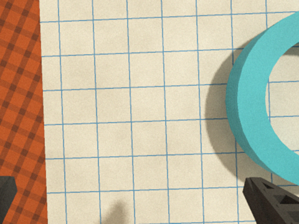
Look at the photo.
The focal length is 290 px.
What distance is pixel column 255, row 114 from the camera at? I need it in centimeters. 17.6
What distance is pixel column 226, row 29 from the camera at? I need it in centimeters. 20.0
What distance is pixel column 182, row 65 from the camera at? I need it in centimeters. 19.9
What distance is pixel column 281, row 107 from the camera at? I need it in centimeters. 20.1
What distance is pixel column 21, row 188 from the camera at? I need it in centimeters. 19.6
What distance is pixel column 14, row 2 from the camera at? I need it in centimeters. 19.5
